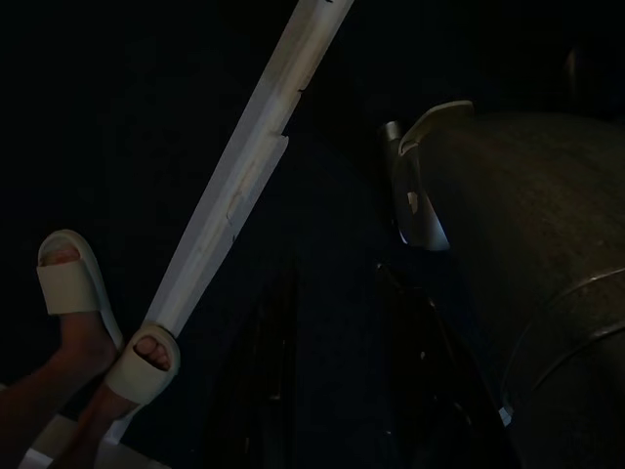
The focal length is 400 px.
How far back from the lens is the surface at 222,284 (cm)? Answer in JSON.
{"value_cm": 62.6}
What's the range from the camera to the surface at 252,272 (cm)? Answer in JSON.
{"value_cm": 61.2}
How much distance separates the camera from the surface at 210,274 (cm)? Answer in JSON.
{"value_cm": 62.1}
Find the depth of the surface at 250,357. Report lengths in cm. Answer in JSON.
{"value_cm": 7.2}
What distance is the surface at 116,342 from the camera at (cm)? Answer in JSON.
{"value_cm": 66.9}
Along the viewing direction, how far away is the surface at 339,255 (cm)? Answer in JSON.
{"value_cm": 58.9}
Check whether the distance from the camera to the surface at 401,128 exceeds 30 centimeters. Answer in JSON.
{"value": true}
